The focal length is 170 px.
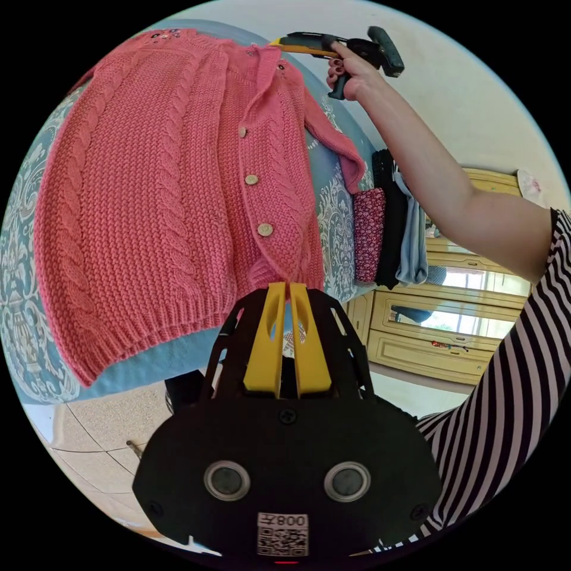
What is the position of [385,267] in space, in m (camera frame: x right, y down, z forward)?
(0.373, -0.090, 0.575)

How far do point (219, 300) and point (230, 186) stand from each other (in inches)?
6.88

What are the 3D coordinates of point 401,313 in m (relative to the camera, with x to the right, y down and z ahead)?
(1.148, 0.227, 1.447)

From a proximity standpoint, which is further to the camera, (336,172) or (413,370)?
(413,370)

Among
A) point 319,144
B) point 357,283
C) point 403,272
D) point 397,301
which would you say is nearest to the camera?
point 319,144

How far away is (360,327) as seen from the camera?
1.748m

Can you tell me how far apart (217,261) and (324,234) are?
33.5 centimetres

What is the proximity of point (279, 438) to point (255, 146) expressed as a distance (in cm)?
34.4

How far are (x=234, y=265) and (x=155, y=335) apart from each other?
5.94 inches

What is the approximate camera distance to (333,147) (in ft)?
1.287

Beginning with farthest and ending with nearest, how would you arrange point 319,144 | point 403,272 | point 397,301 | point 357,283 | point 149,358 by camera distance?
point 397,301, point 357,283, point 403,272, point 319,144, point 149,358

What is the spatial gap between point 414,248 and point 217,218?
61.6 cm

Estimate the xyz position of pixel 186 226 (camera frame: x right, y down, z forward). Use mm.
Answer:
(-137, -86, 189)

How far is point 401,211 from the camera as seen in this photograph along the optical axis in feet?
1.561

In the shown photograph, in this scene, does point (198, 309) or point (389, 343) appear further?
point (389, 343)

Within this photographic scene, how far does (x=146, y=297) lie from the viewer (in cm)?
15.9

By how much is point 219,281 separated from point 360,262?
1.827 ft

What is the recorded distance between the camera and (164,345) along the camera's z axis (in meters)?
0.181

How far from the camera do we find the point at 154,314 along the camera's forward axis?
0.543 ft

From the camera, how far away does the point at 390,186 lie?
0.461 metres

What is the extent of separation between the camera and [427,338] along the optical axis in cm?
133.9

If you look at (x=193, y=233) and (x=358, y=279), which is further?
(x=358, y=279)

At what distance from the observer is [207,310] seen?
214 mm
